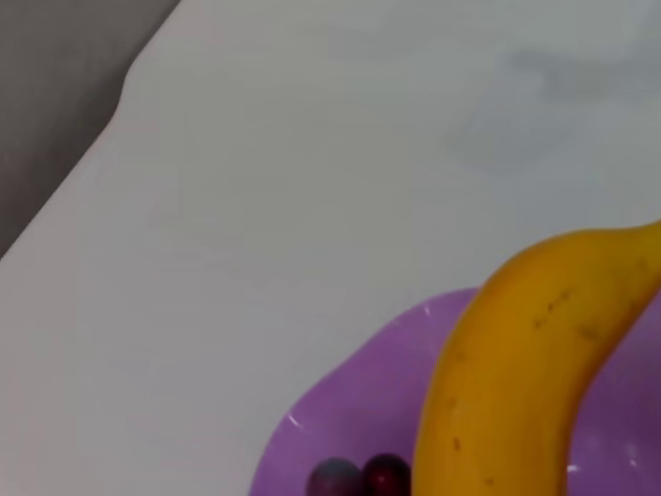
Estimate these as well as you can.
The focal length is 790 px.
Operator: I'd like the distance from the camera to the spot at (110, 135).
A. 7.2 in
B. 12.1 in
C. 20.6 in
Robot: C.
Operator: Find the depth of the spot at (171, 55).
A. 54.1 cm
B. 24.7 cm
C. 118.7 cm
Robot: A.
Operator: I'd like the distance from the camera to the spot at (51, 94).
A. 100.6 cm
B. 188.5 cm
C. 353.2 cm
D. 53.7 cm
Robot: D.
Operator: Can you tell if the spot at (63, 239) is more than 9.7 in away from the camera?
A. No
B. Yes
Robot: B.
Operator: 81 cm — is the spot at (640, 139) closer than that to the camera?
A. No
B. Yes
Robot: B.
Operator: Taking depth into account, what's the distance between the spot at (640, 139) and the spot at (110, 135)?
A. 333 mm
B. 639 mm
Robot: A.
